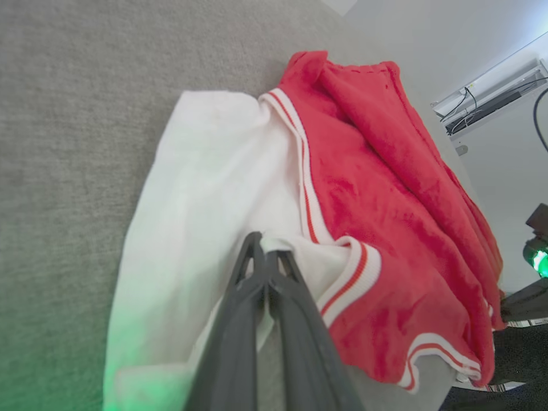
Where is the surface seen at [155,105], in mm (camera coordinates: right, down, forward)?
(-55, -46, 127)

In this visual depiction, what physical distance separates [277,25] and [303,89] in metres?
0.09

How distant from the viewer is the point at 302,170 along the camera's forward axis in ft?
0.52

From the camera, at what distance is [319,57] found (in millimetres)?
184

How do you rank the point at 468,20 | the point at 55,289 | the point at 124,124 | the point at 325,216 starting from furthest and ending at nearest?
the point at 468,20 > the point at 325,216 > the point at 124,124 > the point at 55,289

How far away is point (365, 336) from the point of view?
0.16 m

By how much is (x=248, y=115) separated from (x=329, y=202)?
0.222 ft

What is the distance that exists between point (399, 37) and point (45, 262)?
94.3 cm

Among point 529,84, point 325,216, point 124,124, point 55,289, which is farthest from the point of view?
point 529,84

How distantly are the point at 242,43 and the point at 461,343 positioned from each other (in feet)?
0.93

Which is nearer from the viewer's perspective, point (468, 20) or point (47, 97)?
point (47, 97)

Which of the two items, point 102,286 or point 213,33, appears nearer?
point 102,286

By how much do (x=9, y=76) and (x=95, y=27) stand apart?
0.163 feet

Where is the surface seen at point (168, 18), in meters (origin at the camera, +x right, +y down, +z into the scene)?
(-0.061, -0.109, 0.157)

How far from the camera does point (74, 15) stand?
12.0 cm

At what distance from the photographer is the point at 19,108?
0.09 m

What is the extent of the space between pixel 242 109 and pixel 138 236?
0.275ft

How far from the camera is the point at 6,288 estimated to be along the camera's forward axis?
7.5cm

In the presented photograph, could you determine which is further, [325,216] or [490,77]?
[490,77]

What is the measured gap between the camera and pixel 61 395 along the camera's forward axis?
0.08m

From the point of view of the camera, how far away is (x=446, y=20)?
78.0 centimetres

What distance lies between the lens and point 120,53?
0.417 ft

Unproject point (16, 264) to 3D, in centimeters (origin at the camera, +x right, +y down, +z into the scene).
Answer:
(-7.6, 1.7, 7.8)
